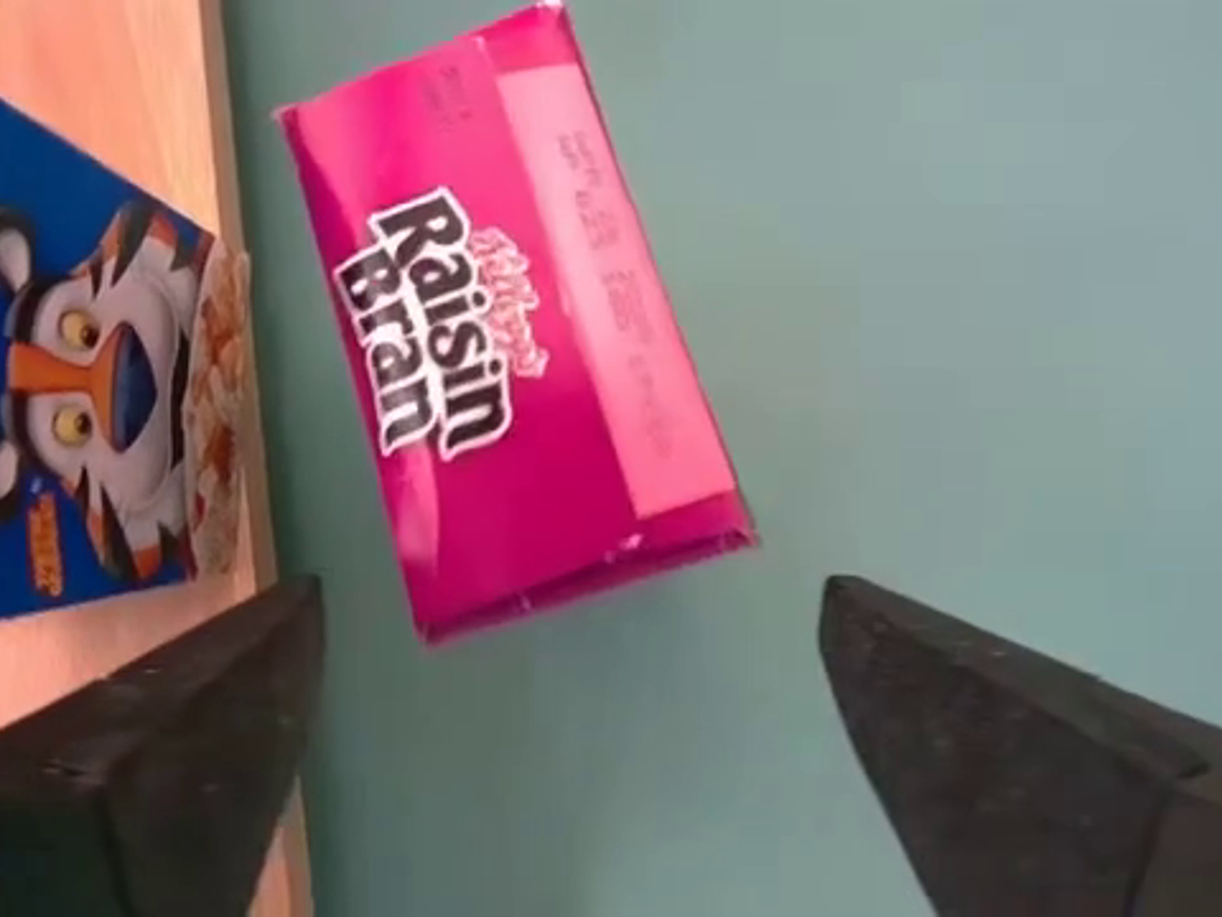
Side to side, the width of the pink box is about 0.038 m.
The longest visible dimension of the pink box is 0.068 m.
